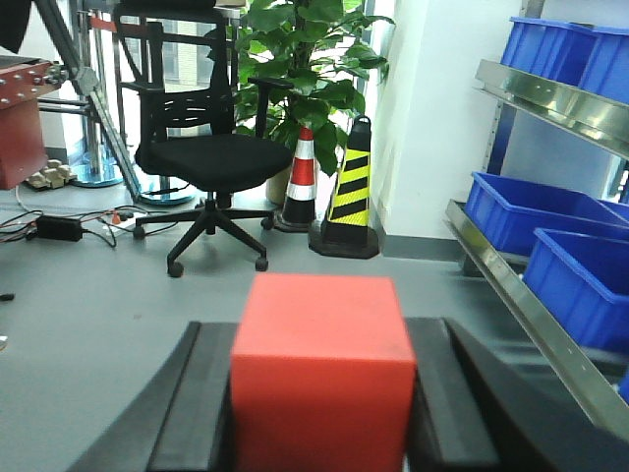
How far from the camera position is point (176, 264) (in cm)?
198.5

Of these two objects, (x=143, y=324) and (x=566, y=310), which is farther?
(x=143, y=324)

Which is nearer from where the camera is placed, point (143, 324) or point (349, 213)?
point (143, 324)

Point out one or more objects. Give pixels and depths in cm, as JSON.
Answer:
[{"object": "magnetic block", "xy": [323, 369], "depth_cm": 8.4}]

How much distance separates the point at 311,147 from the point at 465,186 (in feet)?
2.458

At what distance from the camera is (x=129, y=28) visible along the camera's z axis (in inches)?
79.50

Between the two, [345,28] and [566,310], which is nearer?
[566,310]

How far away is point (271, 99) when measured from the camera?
2349mm

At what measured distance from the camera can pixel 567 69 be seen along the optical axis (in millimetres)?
1429

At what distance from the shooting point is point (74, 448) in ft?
4.011

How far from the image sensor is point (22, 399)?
1.357 m

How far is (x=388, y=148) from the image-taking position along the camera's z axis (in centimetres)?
228.4

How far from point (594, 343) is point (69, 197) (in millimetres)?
2517

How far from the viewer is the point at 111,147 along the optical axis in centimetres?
223.1

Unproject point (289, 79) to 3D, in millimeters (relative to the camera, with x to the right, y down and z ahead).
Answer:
(-115, -639, 2232)

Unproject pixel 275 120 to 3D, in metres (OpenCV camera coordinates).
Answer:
(-0.194, -0.491, 2.433)

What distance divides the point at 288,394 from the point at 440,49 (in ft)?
6.594

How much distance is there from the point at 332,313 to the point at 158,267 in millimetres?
2059
